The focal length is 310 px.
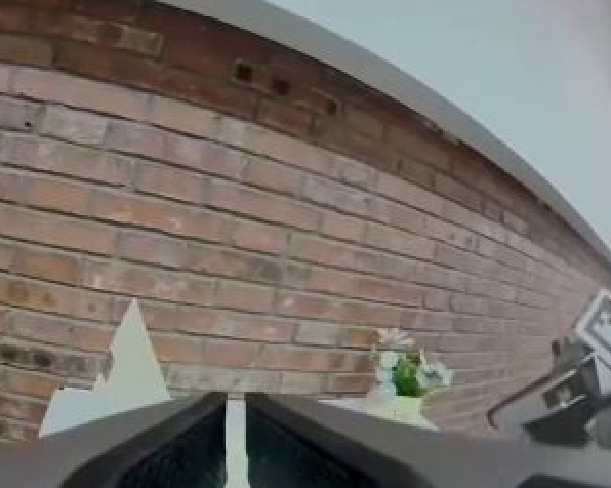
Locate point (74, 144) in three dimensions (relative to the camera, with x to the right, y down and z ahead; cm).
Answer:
(-36.3, -16.6, 39.4)

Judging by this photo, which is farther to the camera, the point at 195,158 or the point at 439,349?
the point at 439,349

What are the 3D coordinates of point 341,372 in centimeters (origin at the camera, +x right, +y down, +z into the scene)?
(9.2, 30.2, 71.8)

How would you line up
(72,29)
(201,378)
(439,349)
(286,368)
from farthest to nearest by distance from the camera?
(439,349), (286,368), (201,378), (72,29)

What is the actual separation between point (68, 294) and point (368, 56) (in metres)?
0.66

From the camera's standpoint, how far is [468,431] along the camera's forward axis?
1123mm

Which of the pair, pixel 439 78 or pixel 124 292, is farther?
pixel 439 78

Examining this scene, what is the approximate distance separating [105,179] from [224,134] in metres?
0.22

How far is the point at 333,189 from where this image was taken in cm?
64.1

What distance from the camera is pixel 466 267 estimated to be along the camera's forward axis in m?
0.91

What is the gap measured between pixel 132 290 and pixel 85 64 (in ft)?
1.31

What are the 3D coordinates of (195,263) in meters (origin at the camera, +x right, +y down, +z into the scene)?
(-0.191, 0.035, 0.518)

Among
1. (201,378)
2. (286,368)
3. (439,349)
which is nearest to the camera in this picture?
(201,378)

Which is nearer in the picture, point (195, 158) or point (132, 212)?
point (132, 212)

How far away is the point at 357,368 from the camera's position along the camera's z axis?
0.74 metres

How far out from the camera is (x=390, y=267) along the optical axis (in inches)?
29.42

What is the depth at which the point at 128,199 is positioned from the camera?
448 mm

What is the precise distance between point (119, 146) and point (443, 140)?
2.509 feet

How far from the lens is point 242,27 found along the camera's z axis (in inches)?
18.06

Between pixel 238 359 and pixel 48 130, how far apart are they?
0.55 m

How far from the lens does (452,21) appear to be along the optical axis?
22.77 inches

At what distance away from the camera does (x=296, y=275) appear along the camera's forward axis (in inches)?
24.48

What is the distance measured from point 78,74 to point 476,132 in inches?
32.29
